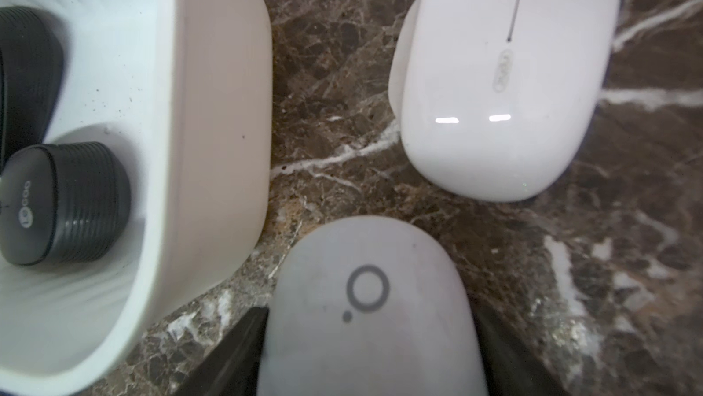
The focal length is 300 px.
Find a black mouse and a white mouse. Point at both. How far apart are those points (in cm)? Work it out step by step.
Black mouse: at (14, 116), depth ≈ 17.0 cm
White mouse: at (396, 298), depth ≈ 7.4 cm
Difference in the image plane ≈ 21.7 cm
Depth difference = 17.0 - 7.4 = 9.6 cm
Distance = √(difference in the image plane² + depth difference²) = √(21.7² + 9.6²) = 23.7 cm
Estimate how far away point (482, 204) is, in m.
0.11
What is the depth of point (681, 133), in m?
0.10
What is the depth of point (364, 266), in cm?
7.8
